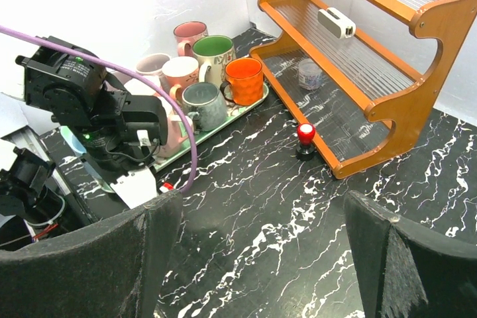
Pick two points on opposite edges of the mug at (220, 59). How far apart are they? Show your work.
Actual span ≈ 8.6 cm
Opposite edges: (200, 64), (235, 57)
Apparent span = √((235 - 200)² + (64 - 57)²) = 36 px
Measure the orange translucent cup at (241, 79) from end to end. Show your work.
Actual span ≈ 11.3 cm
Opposite edges: (240, 104), (242, 57)
Apparent span = √((242 - 240)² + (104 - 57)²) = 47 px
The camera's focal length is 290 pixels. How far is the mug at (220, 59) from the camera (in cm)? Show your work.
Distance = focal length · actual span / apparent span = 290 · 8.6 / 36 = 69.3 cm
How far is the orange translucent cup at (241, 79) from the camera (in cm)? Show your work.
Distance = focal length · actual span / apparent span = 290 · 11.3 / 47 = 69.7 cm
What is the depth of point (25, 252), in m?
0.066
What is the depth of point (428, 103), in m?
0.496
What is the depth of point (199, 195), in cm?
55.7
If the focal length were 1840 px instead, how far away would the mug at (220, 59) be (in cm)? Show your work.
Distance = focal length · actual span / apparent span = 1840 · 8.6 / 36 = 439.6 cm
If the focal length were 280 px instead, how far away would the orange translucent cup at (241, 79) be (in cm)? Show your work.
Distance = focal length · actual span / apparent span = 280 · 11.3 / 47 = 67.3 cm
